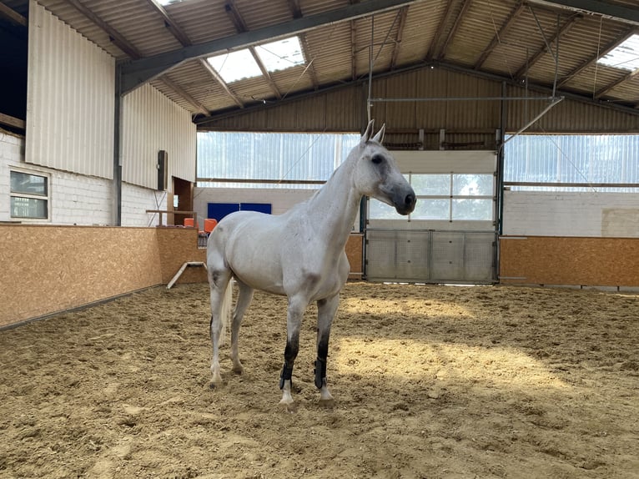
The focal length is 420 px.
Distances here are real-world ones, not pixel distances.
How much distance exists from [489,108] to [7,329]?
43.9 feet

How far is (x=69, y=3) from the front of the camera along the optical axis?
684cm

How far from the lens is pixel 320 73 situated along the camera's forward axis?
12.5 meters

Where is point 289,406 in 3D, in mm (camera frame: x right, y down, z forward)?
(-206, 1164, 2951)

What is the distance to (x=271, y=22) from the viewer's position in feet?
28.2

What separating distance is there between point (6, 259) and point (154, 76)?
530 centimetres

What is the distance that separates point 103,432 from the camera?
253cm

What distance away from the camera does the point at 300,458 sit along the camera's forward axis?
2305mm

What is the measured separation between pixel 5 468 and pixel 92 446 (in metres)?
0.39

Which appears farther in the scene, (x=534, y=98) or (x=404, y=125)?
(x=404, y=125)

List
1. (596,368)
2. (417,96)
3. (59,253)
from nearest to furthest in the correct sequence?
(596,368), (59,253), (417,96)

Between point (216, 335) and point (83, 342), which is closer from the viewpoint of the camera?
point (216, 335)

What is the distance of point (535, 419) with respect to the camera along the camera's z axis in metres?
2.89

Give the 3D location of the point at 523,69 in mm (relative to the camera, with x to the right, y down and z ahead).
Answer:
(6225, -5181, 12945)

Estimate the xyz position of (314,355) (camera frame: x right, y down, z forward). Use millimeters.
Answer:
(-48, 1211, 4414)

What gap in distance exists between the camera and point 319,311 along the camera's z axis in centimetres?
317

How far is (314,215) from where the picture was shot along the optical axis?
10.00 feet

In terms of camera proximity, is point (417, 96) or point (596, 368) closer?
point (596, 368)

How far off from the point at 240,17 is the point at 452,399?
7.72 meters

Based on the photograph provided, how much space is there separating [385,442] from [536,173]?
514 inches

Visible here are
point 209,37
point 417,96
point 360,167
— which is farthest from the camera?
point 417,96

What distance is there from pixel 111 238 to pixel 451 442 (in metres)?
6.54

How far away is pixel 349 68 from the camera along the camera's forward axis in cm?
1281
